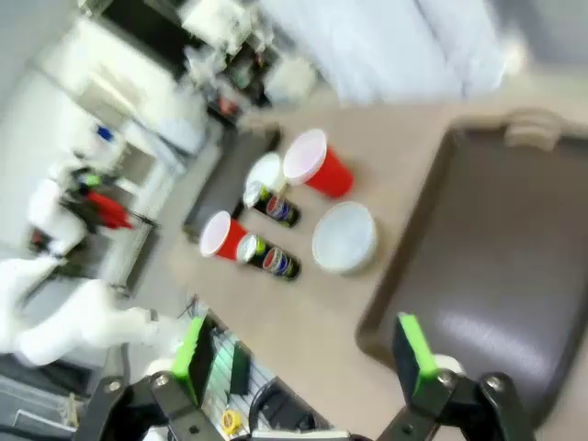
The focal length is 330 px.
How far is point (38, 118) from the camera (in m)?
3.12
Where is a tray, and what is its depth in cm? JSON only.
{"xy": [489, 265], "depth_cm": 37.0}
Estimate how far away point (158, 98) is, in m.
4.02
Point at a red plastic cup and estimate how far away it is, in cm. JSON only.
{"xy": [310, 161], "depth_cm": 55.7}
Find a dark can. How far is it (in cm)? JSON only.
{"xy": [255, 252], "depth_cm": 54.6}
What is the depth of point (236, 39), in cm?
260.0
